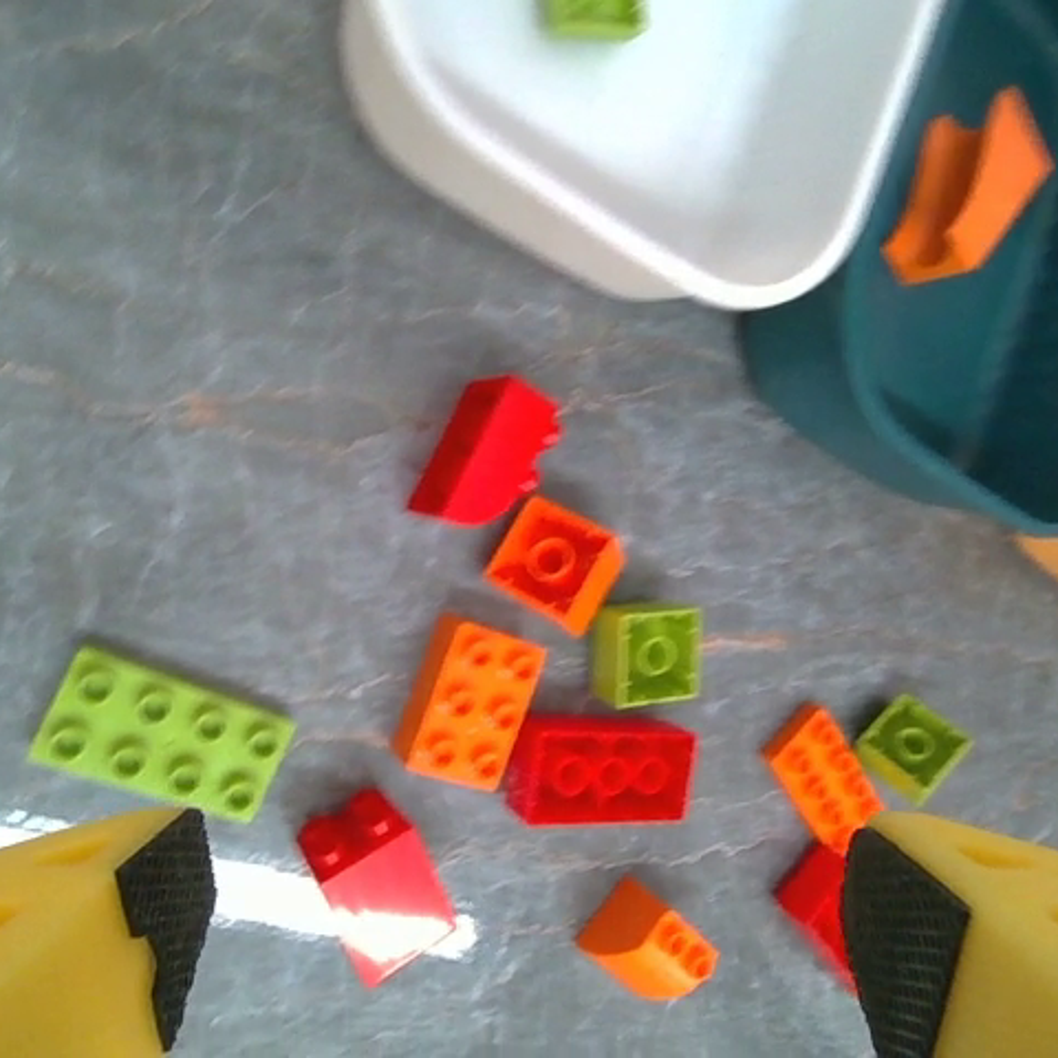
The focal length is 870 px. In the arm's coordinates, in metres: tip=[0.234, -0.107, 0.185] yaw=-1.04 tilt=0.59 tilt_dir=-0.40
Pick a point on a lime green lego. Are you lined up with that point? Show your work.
Lime green lego: at (126, 726)
Spot straight below the gripper: (239, 594)
Offset right in the image ≈ -0.033 m
Offset up in the image ≈ -0.032 m
Image right, in the arm's axes = (cos(yaw), sin(yaw)) = (cos(-1.04), sin(-1.04)) = (0.506, -0.862)
Image up, in the arm's axes = (-sin(yaw), cos(yaw)) = (0.862, 0.506)
Move = offset right * image right + offset up * image up = -0.033 * (0.506, -0.862) + (-0.032) * (0.862, 0.506) = (-0.044, 0.012) m
New position = tip + move = (0.234, -0.107) + (-0.044, 0.012) = (0.190, -0.095) m
Length of the move = sqrt((-0.044)^2 + 0.012^2) = 0.046 m
Lined up (within 0.02 m)? 0.046 >= 0.02, so no
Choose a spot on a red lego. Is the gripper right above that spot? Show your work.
Red lego: at (366, 858)
Spot straight below the gripper: (239, 594)
Offset right in the image ≈ 0.026 m
Offset up in the image ≈ -0.073 m
Image right, in the arm's axes = (cos(yaw), sin(yaw)) = (cos(-1.04), sin(-1.04)) = (0.506, -0.862)
Image up, in the arm's axes = (-sin(yaw), cos(yaw)) = (0.862, 0.506)
Move = offset right * image right + offset up * image up = 0.026 * (0.506, -0.862) + (-0.073) * (0.862, 0.506) = (-0.050, -0.059) m
New position = tip + move = (0.234, -0.107) + (-0.050, -0.059) = (0.184, -0.166) m
Length of the move = sqrt((-0.050)^2 + (-0.059)^2) = 0.077 m
Lined up (within 0.02 m)? 0.077 >= 0.02, so no
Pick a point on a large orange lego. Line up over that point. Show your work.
Large orange lego: at (479, 673)
Spot straight below the gripper: (239, 594)
Offset right in the image ≈ 0.067 m
Offset up in the image ≈ -0.028 m
Image right, in the arm's axes = (cos(yaw), sin(yaw)) = (cos(-1.04), sin(-1.04)) = (0.506, -0.862)
Image up, in the arm's axes = (-sin(yaw), cos(yaw)) = (0.862, 0.506)
Move = offset right * image right + offset up * image up = 0.067 * (0.506, -0.862) + (-0.028) * (0.862, 0.506) = (0.010, -0.072) m
New position = tip + move = (0.234, -0.107) + (0.010, -0.072) = (0.244, -0.179) m
Length of the move = sqrt(0.010^2 + (-0.072)^2) = 0.073 m
Lined up to begin with (within 0.02 m)? 0.073 >= 0.02, so no
